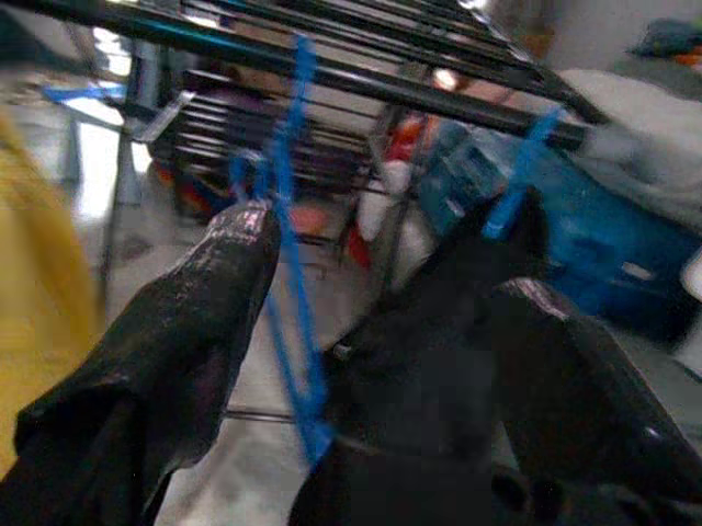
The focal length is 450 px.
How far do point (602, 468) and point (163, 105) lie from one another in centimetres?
100.9

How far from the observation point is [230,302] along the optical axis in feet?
0.218

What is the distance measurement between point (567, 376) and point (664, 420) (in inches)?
0.56

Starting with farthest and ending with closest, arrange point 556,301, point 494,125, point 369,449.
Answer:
point 494,125 > point 556,301 > point 369,449

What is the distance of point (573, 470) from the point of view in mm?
70

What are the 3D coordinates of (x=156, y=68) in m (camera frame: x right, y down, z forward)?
(-0.395, -0.388, 0.901)

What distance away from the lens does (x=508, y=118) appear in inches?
12.71

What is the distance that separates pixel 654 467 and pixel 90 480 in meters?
0.074

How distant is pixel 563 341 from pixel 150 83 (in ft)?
3.246

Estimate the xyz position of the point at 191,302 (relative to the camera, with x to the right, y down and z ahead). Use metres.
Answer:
(-0.023, 0.007, 0.065)

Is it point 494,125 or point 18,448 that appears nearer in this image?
point 18,448

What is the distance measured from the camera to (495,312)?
103 millimetres

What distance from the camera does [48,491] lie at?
54mm

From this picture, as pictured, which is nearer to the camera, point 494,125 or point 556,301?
point 556,301

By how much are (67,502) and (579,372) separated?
7.5 cm

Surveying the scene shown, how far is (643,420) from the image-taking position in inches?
2.47

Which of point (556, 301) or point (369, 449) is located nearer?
point (369, 449)

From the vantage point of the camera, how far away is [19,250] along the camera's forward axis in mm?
288

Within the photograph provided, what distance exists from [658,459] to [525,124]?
308mm

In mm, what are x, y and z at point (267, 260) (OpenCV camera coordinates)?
(-16, 0, 83)

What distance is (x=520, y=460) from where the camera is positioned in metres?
0.083

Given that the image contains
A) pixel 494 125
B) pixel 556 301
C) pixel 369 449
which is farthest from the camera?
pixel 494 125

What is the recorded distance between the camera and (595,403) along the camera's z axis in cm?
6.8
